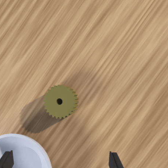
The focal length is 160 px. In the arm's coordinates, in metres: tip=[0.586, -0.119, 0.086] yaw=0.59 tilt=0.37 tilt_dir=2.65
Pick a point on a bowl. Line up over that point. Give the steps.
Bowl: pixel (22, 157)
Where the gripper would land: (72, 141)
Gap right in the image: about -0.061 m
Gap up in the image: about -0.022 m
Image right, in the arm's axes = (cos(yaw), sin(yaw)) = (cos(0.59), sin(0.59)) = (0.831, 0.556)
Image up, in the arm's axes = (-sin(yaw), cos(yaw)) = (-0.556, 0.831)
Move = gap right * image right + gap up * image up = -0.061 * (0.831, 0.556) + (-0.022) * (-0.556, 0.831) = (-0.038, -0.052) m
Goal = tip + move = (0.586, -0.119) + (-0.038, -0.052) = (0.548, -0.171) m
Distance to move = sqrt((-0.038)^2 + (-0.052)^2) = 0.064 m
Lined up before moving (within 0.02 m)? 0.064 >= 0.02, so no
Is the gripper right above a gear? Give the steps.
Gear: pixel (55, 101)
Where the gripper would land: (72, 141)
Gap right in the image: about -0.015 m
Gap up in the image: about 0.048 m
Image right, in the arm's axes = (cos(yaw), sin(yaw)) = (cos(0.59), sin(0.59)) = (0.831, 0.556)
Image up, in the arm's axes = (-sin(yaw), cos(yaw)) = (-0.556, 0.831)
Move = gap right * image right + gap up * image up = -0.015 * (0.831, 0.556) + 0.048 * (-0.556, 0.831) = (-0.039, 0.032) m
Goal = tip + move = (0.586, -0.119) + (-0.039, 0.032) = (0.547, -0.087) m
Distance to move = sqrt((-0.039)^2 + 0.032^2) = 0.050 m
Lined up (within 0.02 m)? 0.050 >= 0.02, so no
